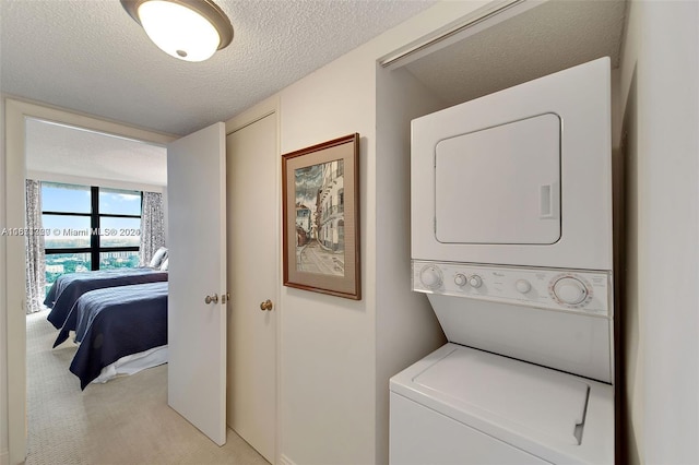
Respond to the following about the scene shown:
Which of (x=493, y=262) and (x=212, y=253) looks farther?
(x=212, y=253)

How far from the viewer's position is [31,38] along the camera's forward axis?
123 cm

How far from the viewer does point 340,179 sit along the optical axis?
1.34 meters

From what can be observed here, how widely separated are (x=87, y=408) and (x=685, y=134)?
3.52 metres

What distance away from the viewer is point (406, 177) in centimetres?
142

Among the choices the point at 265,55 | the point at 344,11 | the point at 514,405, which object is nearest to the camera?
the point at 514,405

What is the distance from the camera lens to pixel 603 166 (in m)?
0.80

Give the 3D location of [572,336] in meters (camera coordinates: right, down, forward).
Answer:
(0.80, 0.37, 1.05)

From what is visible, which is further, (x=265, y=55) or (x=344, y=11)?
(x=265, y=55)

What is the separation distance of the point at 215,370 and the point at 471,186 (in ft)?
6.30

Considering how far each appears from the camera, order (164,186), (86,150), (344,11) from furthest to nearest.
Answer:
(164,186), (86,150), (344,11)

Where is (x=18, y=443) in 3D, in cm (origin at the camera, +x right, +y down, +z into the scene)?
(-197, 126, 175)

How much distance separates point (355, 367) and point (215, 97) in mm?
1722

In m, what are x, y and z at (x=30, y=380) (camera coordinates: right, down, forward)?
(-2.93, 1.36, 2.69)

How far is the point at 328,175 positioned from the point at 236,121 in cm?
108

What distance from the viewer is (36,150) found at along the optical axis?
333cm

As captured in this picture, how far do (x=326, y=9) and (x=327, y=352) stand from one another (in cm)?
145

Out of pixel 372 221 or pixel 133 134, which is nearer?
pixel 372 221

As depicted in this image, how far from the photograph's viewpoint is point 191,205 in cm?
215

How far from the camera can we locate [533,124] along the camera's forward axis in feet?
3.00

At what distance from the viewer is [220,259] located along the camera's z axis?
74.5 inches

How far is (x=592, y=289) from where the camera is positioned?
0.83m

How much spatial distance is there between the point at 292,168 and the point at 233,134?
0.82m
